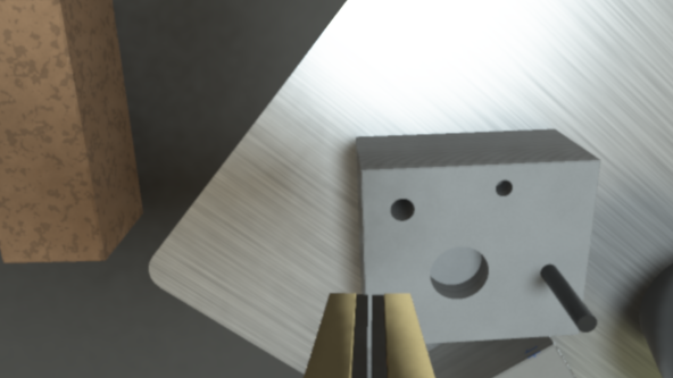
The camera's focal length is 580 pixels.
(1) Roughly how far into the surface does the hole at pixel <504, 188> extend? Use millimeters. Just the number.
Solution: 13
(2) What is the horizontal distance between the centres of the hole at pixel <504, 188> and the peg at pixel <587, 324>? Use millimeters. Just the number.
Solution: 43
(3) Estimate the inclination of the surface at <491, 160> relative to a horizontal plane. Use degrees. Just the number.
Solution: 88
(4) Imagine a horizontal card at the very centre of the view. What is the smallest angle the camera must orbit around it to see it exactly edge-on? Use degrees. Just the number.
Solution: 70
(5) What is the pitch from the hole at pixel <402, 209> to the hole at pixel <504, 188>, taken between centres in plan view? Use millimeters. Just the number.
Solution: 40
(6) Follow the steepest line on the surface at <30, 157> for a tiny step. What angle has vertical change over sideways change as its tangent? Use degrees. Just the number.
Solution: 0
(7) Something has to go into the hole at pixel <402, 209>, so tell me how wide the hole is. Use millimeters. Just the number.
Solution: 10
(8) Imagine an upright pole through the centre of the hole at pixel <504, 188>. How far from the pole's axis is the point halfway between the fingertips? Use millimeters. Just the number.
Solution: 59
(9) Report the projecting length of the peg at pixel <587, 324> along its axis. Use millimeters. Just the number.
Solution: 38
